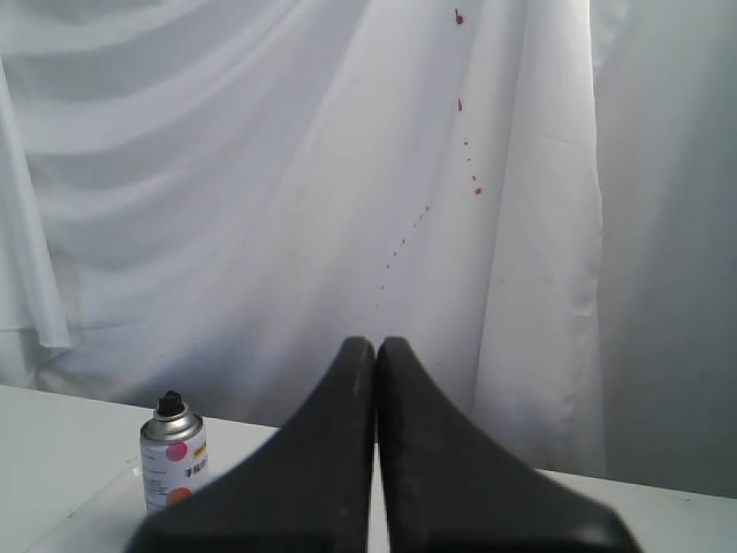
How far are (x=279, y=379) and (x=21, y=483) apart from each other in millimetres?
354

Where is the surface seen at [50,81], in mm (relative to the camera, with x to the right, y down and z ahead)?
(-486, -261, 877)

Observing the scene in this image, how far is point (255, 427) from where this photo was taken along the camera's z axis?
765 millimetres

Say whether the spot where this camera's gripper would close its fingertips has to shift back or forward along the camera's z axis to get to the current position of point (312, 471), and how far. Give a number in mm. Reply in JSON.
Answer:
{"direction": "back", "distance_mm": 54}

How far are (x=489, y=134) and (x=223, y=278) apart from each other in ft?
1.483

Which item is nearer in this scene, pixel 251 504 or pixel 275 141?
pixel 251 504

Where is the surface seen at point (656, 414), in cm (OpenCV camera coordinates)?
(39.2, 22.0, 77.7)

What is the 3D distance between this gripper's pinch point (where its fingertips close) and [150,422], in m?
0.468

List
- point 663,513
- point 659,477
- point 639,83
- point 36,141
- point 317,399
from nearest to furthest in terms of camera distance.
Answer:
point 317,399 → point 663,513 → point 639,83 → point 659,477 → point 36,141

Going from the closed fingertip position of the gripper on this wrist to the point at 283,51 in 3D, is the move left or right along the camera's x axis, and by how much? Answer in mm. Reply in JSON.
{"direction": "left", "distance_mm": 116}

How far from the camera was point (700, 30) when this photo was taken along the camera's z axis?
0.691m

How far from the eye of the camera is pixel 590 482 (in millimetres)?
658

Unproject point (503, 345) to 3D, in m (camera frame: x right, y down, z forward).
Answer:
(0.184, 0.126, 0.771)

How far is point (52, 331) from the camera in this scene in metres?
0.988

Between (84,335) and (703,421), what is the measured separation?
3.212ft

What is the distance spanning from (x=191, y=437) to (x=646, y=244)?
23.77 inches

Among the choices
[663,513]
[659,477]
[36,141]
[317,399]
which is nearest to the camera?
[317,399]

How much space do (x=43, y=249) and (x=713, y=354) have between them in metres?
1.031

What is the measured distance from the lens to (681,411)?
770 millimetres

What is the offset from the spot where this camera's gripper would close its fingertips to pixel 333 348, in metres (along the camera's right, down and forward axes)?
(-0.053, 0.112, 0.737)

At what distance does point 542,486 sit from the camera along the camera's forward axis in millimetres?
63

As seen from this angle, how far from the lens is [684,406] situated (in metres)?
0.768

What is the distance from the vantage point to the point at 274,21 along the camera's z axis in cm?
76.4

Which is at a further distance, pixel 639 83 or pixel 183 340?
pixel 183 340

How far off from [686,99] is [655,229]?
165mm

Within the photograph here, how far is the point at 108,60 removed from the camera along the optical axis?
83.6 centimetres
